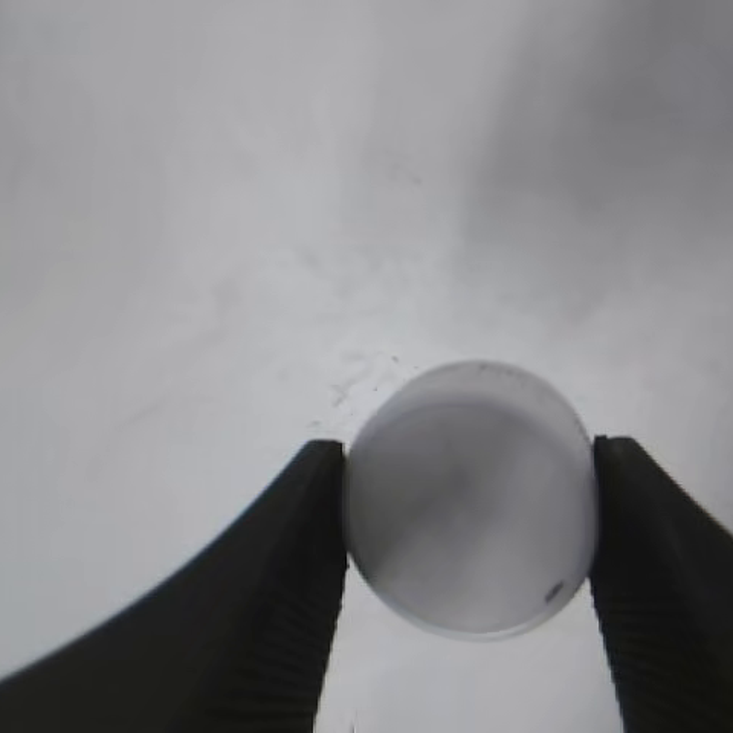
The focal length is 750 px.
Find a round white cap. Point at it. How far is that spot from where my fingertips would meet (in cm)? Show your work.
Where the fingertips would meet: pixel (471, 495), depth ≈ 12.1 cm
Round white cap: pixel (471, 498), depth ≈ 10.9 cm
Ahead = object depth − fingertip depth = 10.9 − 12.1 = -1.2 cm
Right of the fingertips ≈ 0.0 cm
Down from the fingertips ≈ -0.2 cm
Straight-line distance = √(ahead² + right² + down²) = √((-1.2)² + 0.0² + (-0.2)²) = 1.2 cm
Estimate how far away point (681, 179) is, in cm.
16.4
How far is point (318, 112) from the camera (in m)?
0.174
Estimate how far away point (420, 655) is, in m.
0.213
